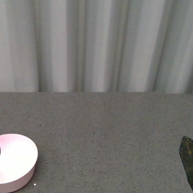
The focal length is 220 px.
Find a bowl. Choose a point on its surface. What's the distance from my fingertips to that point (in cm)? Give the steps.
Where the fingertips would meet: pixel (84, 142), depth: about 10.0 cm
Bowl: pixel (16, 163), depth: about 45.5 cm
Forward = object depth - fingertip depth = 45.5 - 10.0 = 35.5 cm
Right of the fingertips: about -11.3 cm
Down from the fingertips: about 12.5 cm
Straight-line distance = sqrt(forward^2 + right^2 + down^2) = sqrt(35.5^2 + (-11.3)^2 + 12.5^2) = 39.3 cm
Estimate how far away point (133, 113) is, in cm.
61.6
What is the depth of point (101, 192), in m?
0.398
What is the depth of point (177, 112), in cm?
62.6
